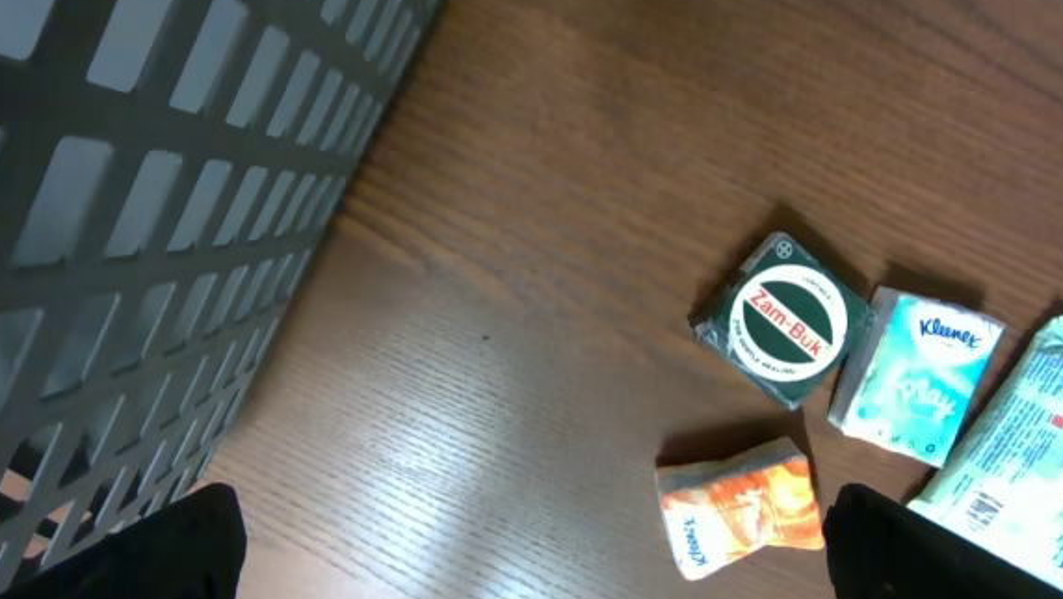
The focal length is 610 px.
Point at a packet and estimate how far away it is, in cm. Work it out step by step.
Position in the image: (736, 501)
Endpoints: (665, 526), (813, 491)
Span in pixels = sqrt((813 - 665)^2 + (526 - 491)^2) = 152 px
Physical span ≈ 7.3 cm
Depth = focal length * physical span / span in pixels = 610 * 7.3 / 152 = 29.3 cm
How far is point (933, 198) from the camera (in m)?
0.303
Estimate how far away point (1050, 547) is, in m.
0.282
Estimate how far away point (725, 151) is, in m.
0.307
